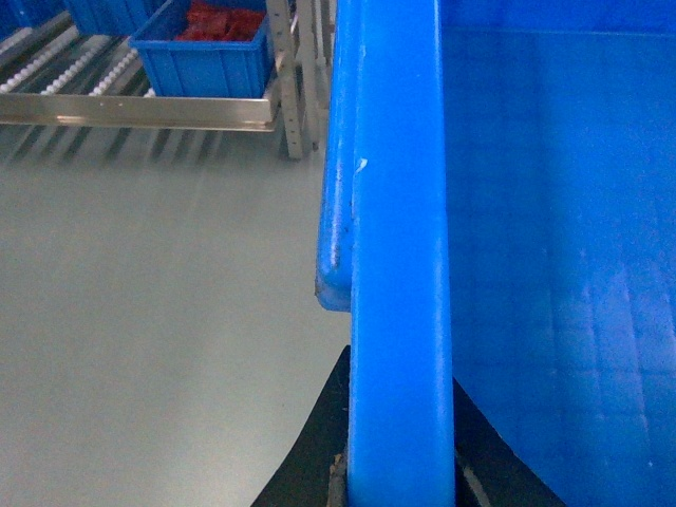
Query: Compute the depth of the spot at pixel x=542, y=281 in camera coordinates.
Result: About 23.0 centimetres.
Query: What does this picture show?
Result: Large, bright blue surfaces fill the middle and right, with a grey floor on the left and a metal rack holding a blue bin of red items in the background.
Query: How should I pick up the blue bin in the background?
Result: Grip it firmly by its sides and keep it level so the red contents don't spill.
Query: Relative to the camera, is the spot at pixel x=491, y=472 farther off than the spot at pixel x=527, y=411? Answer yes or no.
Result: No.
Query: Verify: the metal shelf post at x=287, y=85 has smaller depth from the camera than the spot at pixel x=583, y=223. Answer yes or no.
Result: No.
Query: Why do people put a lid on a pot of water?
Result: A lid traps heat, so the water boils sooner.
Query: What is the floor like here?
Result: It's a smooth, plain grey floor.
